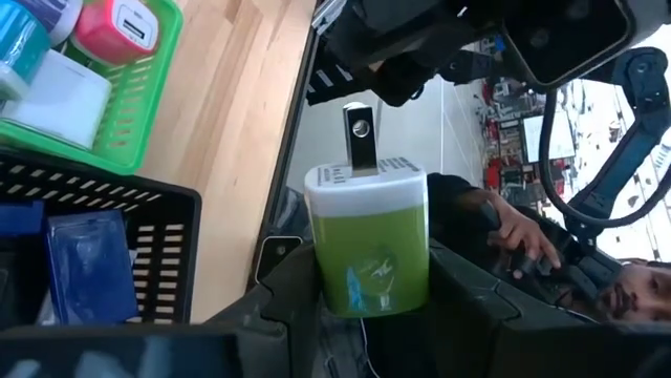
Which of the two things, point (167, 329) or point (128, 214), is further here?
point (128, 214)

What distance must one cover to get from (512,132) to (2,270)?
261.09 inches

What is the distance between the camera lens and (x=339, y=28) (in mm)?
115

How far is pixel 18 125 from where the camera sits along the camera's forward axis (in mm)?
160

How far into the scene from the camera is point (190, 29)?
280 millimetres

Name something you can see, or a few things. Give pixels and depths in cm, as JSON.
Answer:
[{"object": "green-and-white plug block", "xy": [369, 240], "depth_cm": 7.8}]

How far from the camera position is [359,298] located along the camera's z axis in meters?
0.081

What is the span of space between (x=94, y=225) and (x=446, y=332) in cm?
18.3

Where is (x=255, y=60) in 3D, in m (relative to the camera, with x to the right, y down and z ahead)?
(-0.084, -0.134, 0.343)

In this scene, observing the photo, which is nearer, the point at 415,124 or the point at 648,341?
the point at 648,341

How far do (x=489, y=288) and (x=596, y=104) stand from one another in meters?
5.320

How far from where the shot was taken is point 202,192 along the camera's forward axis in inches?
10.75

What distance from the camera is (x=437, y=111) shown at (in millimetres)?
4032

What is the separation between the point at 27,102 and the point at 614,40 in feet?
0.870

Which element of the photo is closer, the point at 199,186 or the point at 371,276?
the point at 371,276

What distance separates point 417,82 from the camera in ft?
0.659

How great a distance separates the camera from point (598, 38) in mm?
144

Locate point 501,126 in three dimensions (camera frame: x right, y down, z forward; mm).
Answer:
(2889, -1167, 5985)
